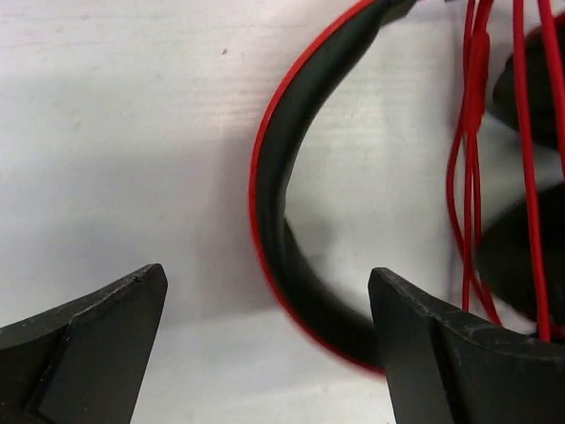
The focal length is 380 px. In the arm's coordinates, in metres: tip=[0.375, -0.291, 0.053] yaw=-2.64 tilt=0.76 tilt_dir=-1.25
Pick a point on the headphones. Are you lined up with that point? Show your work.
Headphones: at (503, 262)
Spot straight below the gripper: (259, 261)
Gap right in the picture ≈ 0.107 m
Gap up in the picture ≈ 0.001 m
Picture right, in the arm's axes = (cos(yaw), sin(yaw)) = (cos(-2.64), sin(-2.64)) = (-0.877, -0.481)
Picture up, in the arm's axes = (-sin(yaw), cos(yaw)) = (0.481, -0.877)
Move = gap right * picture right + gap up * picture up = 0.107 * (-0.877, -0.481) + 0.001 * (0.481, -0.877) = (-0.093, -0.052) m
Goal = tip + move = (0.375, -0.291) + (-0.093, -0.052) = (0.282, -0.343) m
Distance to move = sqrt((-0.093)^2 + (-0.052)^2) = 0.107 m
Lined up (within 0.02 m)? 0.107 >= 0.02, so no
